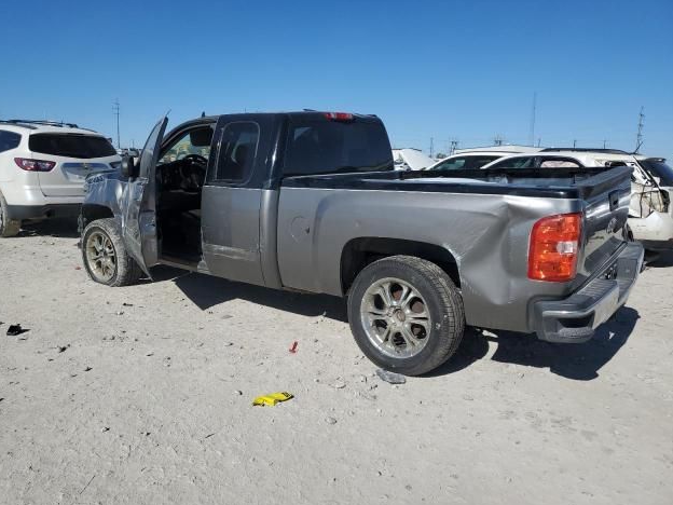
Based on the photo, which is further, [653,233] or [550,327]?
[653,233]

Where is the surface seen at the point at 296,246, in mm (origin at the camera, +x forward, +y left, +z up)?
(4156, 314, 46)

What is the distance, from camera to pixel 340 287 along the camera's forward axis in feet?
13.4

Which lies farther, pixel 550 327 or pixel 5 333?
pixel 5 333

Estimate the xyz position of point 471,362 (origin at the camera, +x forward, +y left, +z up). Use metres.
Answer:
(4.11, -1.04, -0.84)

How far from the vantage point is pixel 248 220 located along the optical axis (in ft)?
14.4

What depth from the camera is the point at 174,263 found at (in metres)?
5.29

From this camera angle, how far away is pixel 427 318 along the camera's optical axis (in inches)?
143

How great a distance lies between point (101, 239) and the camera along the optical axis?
20.0 feet

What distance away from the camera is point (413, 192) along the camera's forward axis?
11.6 ft

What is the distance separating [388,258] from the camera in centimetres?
380

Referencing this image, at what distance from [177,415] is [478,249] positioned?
2099mm

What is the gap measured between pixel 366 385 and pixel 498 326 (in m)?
0.99

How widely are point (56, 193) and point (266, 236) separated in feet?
18.8

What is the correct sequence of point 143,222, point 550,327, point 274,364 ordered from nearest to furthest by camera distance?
point 550,327
point 274,364
point 143,222

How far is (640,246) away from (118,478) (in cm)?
424

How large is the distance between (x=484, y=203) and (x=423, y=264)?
0.64 meters

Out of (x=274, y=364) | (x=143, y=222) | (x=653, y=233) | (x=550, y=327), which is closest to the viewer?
(x=550, y=327)

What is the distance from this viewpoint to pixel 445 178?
491 cm

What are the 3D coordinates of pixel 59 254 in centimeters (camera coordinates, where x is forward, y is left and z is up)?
(790, 408, -2)

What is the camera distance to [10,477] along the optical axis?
2.63m

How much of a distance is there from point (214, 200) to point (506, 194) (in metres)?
2.57
